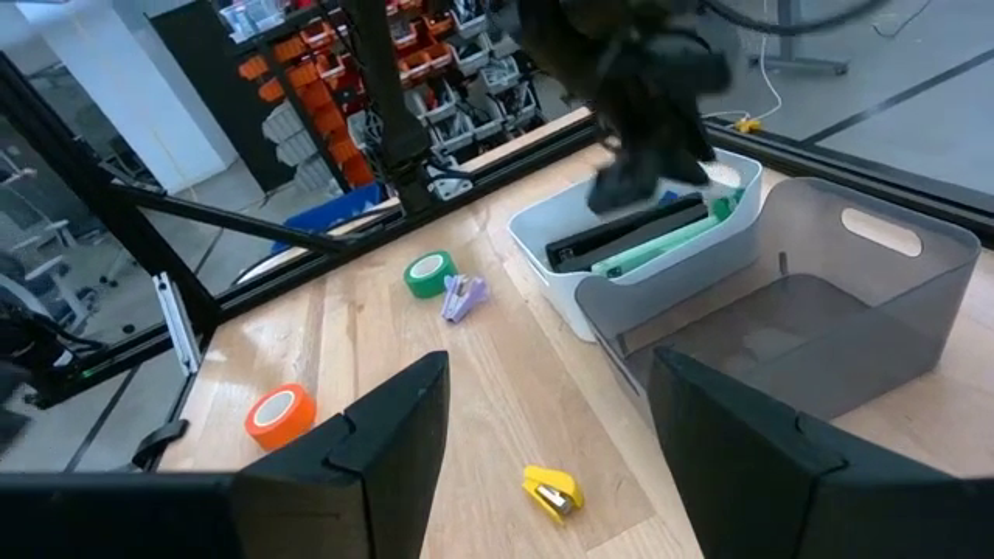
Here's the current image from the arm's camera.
**Question:** In the gripper's own coordinates, how far up or down is the stapler at pixel column 553, row 493 from its approach axis?
Options: up: 6.9 in | down: 6.9 in
**Answer:** down: 6.9 in

**Question:** Tell me whether the jaws would still fall short of the stapler at pixel column 553, row 493 once pushed 4 in along their axis.
Options: Yes | No
**Answer:** Yes

**Question:** Would you need to slide right to line up with the stapler at pixel column 553, row 493?
Options: Yes | No
**Answer:** Yes

